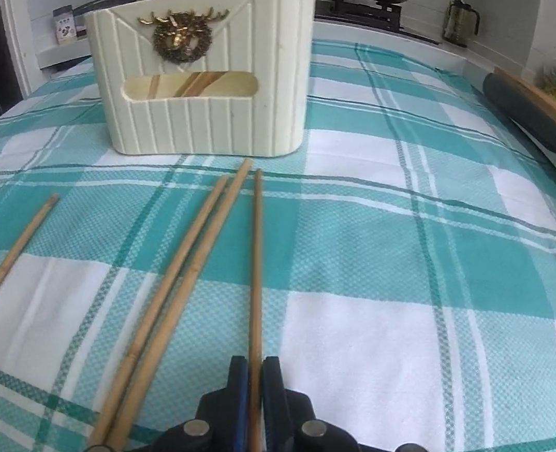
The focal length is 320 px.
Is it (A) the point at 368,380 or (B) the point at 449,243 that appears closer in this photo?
(A) the point at 368,380

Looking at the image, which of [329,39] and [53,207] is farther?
[329,39]

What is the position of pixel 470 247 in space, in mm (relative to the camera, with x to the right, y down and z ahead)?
(126, 9, 181)

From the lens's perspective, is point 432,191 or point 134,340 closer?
point 134,340

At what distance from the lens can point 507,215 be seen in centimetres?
21.3

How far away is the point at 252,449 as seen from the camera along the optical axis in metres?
0.093

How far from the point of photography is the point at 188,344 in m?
0.124

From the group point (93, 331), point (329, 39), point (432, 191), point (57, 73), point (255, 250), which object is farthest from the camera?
point (57, 73)

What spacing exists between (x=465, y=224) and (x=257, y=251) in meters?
0.147

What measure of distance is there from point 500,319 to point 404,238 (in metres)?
0.076

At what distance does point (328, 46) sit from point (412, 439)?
652mm

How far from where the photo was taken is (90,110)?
0.321 metres

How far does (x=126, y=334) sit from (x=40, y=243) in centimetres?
10.2

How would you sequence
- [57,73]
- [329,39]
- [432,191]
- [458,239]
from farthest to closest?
[57,73] → [329,39] → [432,191] → [458,239]

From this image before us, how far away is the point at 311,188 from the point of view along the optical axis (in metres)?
0.208

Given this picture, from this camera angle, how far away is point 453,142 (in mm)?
294

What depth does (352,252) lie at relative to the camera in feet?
0.555

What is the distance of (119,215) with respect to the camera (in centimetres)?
18.1

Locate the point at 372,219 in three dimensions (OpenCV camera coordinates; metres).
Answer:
(0.059, -0.005, 0.192)

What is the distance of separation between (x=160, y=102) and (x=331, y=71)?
0.313 metres

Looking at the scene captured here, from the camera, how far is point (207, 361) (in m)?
0.119

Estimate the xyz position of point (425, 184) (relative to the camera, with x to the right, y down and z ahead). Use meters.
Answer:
(0.113, -0.036, 0.227)

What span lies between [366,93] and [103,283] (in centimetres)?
36.1
